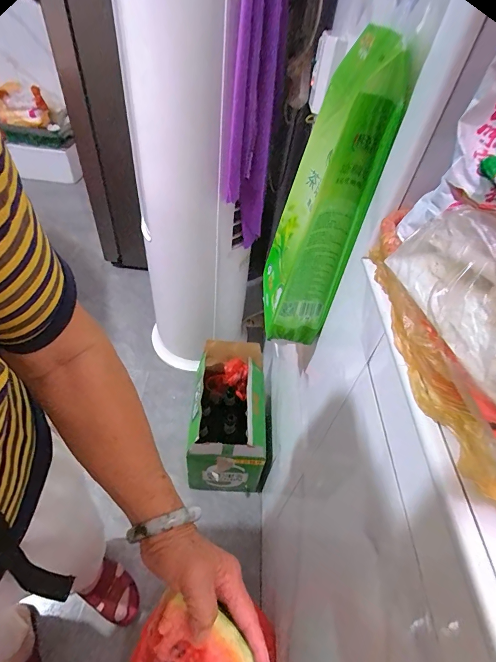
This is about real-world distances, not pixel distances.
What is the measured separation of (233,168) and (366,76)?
501mm

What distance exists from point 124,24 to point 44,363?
73.9cm

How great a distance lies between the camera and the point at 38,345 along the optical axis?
0.297m

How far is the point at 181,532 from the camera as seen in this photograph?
1.026ft

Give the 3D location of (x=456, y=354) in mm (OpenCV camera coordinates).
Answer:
(123, 14, 200)

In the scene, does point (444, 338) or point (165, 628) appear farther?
point (165, 628)

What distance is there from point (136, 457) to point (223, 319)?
104.3 cm

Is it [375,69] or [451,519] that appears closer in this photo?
[451,519]

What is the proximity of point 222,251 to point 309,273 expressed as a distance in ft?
2.025

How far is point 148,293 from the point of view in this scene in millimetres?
1659

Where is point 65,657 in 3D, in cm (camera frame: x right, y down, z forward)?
(-45.5, 81.7, 84.9)

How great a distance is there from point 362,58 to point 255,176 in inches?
19.32

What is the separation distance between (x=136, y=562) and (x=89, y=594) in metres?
0.142

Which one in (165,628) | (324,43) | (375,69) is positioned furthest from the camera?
(324,43)

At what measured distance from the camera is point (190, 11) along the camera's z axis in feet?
2.032

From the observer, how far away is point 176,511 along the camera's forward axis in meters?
0.320

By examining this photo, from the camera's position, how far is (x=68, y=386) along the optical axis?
31.0 cm

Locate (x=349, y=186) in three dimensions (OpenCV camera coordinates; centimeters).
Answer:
(11.8, -16.9, 39.7)

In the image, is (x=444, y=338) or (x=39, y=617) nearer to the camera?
(x=444, y=338)

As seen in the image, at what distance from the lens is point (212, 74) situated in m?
0.683

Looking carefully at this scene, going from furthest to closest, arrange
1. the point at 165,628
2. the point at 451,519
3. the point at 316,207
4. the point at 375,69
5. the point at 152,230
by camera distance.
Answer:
the point at 152,230 > the point at 316,207 > the point at 375,69 > the point at 165,628 > the point at 451,519

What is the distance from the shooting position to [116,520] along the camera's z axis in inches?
42.20

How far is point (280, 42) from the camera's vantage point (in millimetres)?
623
